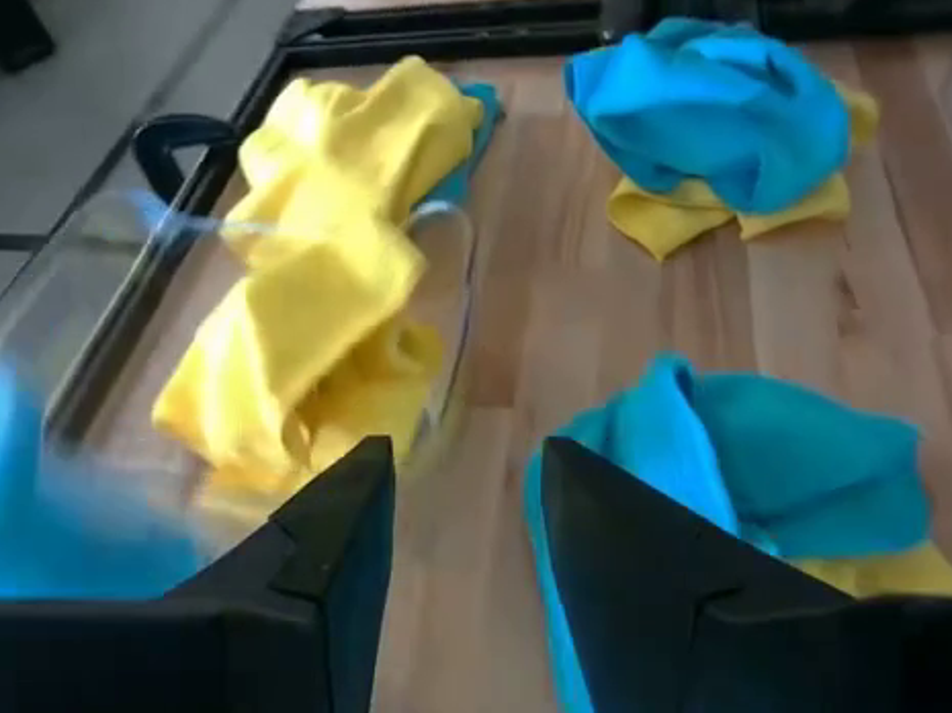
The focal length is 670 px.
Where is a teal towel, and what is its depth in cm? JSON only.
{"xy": [703, 101], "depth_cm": 40.8}
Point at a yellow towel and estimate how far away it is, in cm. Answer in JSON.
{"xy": [670, 218], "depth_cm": 44.5}
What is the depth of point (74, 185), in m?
2.287
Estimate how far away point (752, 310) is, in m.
0.397
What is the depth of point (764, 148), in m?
0.404
